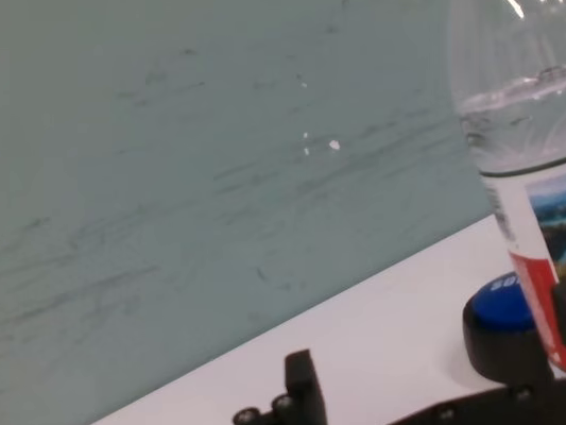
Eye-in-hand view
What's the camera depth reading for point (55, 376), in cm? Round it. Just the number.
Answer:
50
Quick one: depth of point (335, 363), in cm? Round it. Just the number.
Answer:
44
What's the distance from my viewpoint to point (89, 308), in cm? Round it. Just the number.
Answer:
50
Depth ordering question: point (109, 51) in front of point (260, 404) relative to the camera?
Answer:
no
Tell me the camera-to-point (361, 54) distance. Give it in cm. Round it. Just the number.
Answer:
56
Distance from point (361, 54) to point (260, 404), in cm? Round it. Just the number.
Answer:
31
